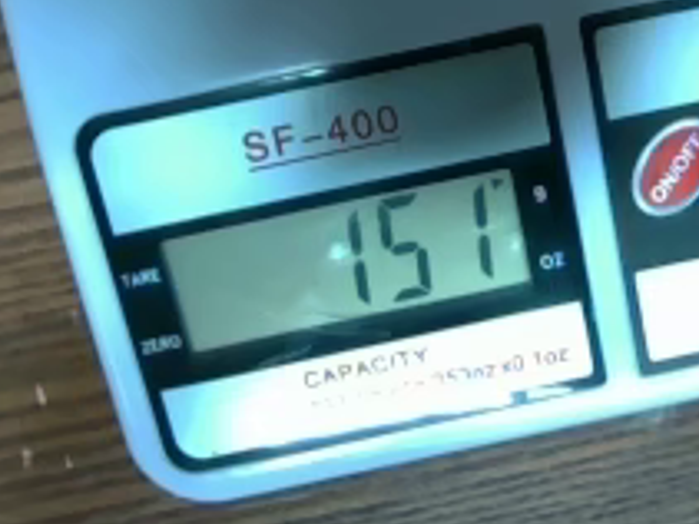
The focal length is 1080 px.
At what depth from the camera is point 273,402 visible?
0.168m

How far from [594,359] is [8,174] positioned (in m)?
0.098

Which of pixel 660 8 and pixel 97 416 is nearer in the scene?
pixel 660 8

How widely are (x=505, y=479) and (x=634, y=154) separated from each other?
6.3 cm

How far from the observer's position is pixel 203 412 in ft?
0.555

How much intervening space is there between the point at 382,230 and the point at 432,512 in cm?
5.5

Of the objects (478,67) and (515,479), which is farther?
(515,479)

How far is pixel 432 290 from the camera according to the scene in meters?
0.163

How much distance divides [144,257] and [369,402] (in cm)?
4.0

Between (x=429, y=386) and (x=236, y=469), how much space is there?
3.2 cm

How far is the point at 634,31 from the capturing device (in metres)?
0.150

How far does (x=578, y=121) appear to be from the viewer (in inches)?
6.08

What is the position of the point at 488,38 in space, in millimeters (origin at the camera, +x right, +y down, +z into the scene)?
(20, -32, 152)

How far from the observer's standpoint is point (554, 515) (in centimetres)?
18.5

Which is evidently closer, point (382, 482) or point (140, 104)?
point (140, 104)

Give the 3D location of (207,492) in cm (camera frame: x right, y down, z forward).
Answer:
(-2.1, 3.6, 17.3)

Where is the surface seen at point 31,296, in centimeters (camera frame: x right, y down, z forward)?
(-5.1, 0.5, 18.5)

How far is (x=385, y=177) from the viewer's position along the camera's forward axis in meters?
0.158

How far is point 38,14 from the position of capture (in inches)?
6.11

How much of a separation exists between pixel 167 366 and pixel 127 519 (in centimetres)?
3.7

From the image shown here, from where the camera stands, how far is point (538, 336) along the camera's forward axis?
0.164 metres
